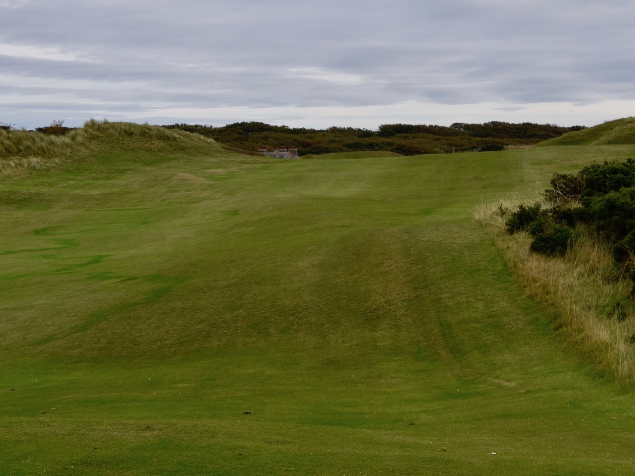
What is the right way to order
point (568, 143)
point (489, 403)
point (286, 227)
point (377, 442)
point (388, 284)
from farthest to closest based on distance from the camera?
point (568, 143)
point (286, 227)
point (388, 284)
point (489, 403)
point (377, 442)

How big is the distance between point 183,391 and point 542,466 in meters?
4.28

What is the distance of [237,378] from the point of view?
831 cm

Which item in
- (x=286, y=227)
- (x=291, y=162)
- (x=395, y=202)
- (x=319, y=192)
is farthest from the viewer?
(x=291, y=162)

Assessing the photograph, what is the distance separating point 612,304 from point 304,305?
4.20 meters

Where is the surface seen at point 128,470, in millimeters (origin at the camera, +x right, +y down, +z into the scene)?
(-1129, 1393, 4419)

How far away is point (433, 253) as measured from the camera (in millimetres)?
11866

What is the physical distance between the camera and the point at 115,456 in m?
4.67

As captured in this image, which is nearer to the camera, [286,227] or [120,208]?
[286,227]

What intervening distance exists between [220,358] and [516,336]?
12.1 feet

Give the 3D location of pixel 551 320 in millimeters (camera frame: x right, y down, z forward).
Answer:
(2921, 1028, 9041)

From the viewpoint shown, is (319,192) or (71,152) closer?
(319,192)

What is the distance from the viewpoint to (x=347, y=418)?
21.4 feet

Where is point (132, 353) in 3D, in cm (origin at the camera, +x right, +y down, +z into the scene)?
(-241, 150, 961)

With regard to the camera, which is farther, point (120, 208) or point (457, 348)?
point (120, 208)

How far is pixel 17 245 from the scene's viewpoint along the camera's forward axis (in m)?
18.4

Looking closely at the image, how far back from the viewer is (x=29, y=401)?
7.40m

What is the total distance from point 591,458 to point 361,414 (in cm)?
233

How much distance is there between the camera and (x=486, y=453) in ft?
16.3

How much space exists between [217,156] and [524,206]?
24.5 m

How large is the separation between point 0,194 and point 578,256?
20935 millimetres

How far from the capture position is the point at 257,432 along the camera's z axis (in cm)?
550

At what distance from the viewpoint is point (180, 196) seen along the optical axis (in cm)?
2468
